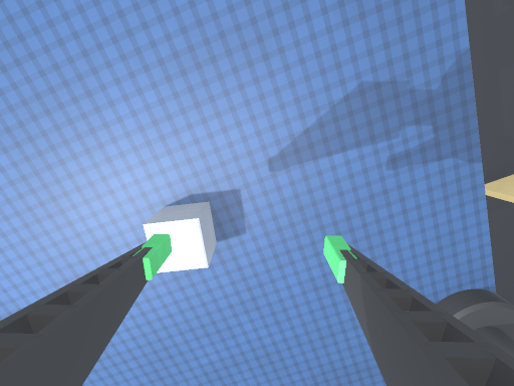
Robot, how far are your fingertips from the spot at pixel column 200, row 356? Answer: 20.4 cm.
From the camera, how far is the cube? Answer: 15.7 cm.
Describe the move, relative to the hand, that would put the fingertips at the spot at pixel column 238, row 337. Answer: Left: 1.6 cm, then down: 15.4 cm, then forward: 8.2 cm.
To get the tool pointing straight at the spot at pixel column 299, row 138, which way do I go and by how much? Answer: Right: 3.7 cm, then up: 4.6 cm.
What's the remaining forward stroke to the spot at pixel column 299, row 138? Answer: 8.6 cm.
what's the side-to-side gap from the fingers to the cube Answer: Left: 4.7 cm.
